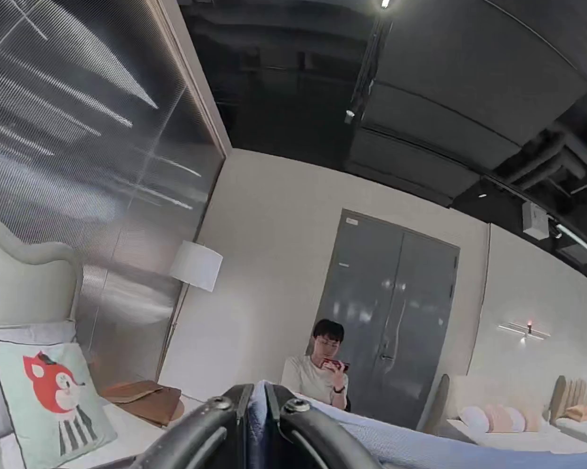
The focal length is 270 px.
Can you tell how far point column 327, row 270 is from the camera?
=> 2.626 meters
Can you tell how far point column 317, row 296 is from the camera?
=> 2.542 meters
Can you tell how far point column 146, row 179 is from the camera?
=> 1.612 meters
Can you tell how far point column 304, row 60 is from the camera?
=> 2.607 meters
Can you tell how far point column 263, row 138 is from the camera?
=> 3.060 meters
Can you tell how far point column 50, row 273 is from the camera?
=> 0.834 meters
